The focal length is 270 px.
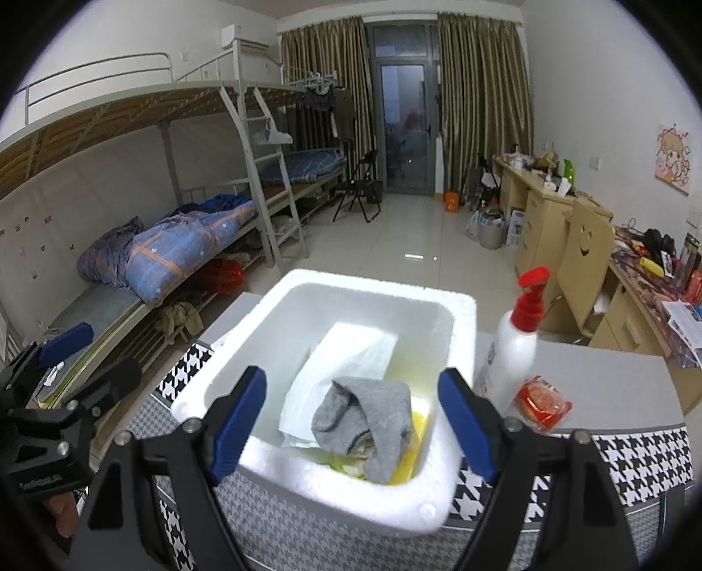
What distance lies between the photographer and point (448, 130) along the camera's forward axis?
2.75 m

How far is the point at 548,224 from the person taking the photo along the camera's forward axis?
4.123 feet

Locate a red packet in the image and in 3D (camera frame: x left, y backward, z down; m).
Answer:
(542, 402), at (-0.235, -0.252, 0.127)

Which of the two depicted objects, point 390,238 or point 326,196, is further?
point 326,196

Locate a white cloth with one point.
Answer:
(347, 360)

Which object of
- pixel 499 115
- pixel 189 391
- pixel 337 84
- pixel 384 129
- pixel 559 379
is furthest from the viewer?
pixel 384 129

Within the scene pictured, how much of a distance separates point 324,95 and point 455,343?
289.5cm

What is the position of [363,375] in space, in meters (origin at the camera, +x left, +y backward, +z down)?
(-0.010, -0.231, 0.067)

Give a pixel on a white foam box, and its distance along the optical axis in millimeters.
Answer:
[461, 347], 167 millimeters

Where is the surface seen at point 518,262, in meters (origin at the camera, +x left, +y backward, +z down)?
(-1.283, -1.768, -0.283)

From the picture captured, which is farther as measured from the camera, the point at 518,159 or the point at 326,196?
the point at 326,196

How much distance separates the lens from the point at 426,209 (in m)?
3.06

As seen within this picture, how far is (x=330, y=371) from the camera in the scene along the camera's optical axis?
0.744ft

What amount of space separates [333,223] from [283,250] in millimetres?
728

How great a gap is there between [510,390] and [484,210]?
2395 millimetres

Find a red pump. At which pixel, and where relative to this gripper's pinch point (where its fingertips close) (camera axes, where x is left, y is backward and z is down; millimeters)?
(513, 347), offset (-134, -63, 4)

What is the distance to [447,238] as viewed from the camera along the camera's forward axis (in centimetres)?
239.3

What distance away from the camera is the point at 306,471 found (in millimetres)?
109

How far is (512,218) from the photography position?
1993mm

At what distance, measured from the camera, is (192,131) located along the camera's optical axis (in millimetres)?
1939

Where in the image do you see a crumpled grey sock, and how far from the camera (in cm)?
(369, 422), 17.3 cm

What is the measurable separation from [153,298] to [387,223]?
229.9cm
